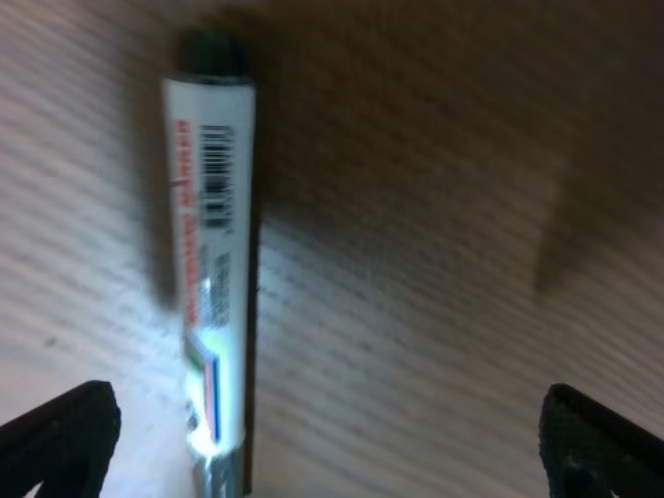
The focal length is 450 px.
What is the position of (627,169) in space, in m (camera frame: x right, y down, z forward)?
(0.065, -0.018, 0.100)

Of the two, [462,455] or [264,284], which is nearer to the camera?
[264,284]

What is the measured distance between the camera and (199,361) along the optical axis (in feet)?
0.334

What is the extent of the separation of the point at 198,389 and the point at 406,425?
0.062m

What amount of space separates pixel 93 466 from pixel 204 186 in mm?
62

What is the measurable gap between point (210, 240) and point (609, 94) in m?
0.087

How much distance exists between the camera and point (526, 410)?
0.129 metres

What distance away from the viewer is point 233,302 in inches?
3.85

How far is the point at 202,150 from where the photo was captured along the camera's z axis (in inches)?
3.22

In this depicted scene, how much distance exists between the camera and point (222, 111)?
80 mm

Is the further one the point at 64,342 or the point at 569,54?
the point at 64,342

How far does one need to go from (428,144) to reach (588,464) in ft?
0.222

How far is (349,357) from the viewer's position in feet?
0.397

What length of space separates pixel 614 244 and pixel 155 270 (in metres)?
0.111

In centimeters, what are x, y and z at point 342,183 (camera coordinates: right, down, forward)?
(0.2, -1.5, 10.1)

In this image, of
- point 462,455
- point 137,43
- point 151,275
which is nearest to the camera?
point 137,43

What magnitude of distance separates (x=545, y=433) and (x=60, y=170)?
12.0 cm

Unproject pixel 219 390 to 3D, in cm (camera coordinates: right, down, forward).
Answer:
(-2.7, 3.4, 10.6)

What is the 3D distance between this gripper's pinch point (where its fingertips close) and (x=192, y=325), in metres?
0.033

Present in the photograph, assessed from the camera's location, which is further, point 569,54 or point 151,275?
point 151,275

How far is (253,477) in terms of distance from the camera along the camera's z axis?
141 millimetres

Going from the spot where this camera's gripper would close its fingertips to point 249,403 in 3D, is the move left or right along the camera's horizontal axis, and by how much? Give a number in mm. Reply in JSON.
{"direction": "left", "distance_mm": 21}

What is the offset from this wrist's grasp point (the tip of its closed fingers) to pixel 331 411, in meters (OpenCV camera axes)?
(0.003, 0.013, 0.034)

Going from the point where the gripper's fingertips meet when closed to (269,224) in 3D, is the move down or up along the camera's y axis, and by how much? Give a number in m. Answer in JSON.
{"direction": "up", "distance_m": 0.040}

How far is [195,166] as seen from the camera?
0.273ft

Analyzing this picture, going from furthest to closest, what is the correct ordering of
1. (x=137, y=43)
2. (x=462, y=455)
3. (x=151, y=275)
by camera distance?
(x=462, y=455) > (x=151, y=275) > (x=137, y=43)

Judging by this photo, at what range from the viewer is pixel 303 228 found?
10.5 centimetres
